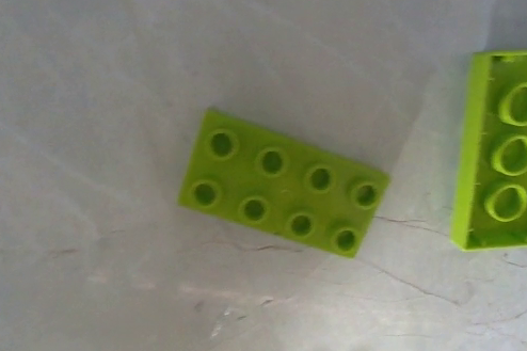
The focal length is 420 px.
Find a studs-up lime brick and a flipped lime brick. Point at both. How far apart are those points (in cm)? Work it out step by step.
Studs-up lime brick: at (284, 196), depth ≈ 13.4 cm
Flipped lime brick: at (515, 148), depth ≈ 13.7 cm
Offset across the image ≈ 7.8 cm
Depth offset = 13.7 - 13.4 = 0.3 cm
Straight-line distance = √(offset across the image² + depth offset²) = √(7.8² + 0.3²) = 7.8 cm
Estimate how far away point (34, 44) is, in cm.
12.2
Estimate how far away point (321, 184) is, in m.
0.133
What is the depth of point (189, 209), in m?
0.144
